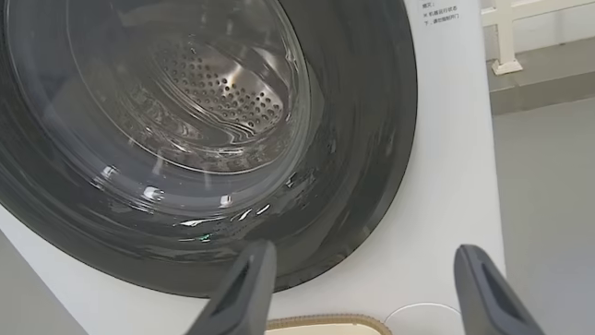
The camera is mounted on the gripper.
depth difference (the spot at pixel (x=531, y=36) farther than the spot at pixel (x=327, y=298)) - 0.64m
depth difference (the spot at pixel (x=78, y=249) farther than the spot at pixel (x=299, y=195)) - 0.08m
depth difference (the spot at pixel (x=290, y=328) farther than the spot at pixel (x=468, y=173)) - 0.15m
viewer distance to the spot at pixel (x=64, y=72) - 0.48m
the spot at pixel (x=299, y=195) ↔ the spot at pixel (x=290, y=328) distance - 0.21m
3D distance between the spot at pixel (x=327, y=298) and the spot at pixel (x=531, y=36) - 1.01m
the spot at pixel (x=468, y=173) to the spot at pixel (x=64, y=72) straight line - 0.41m
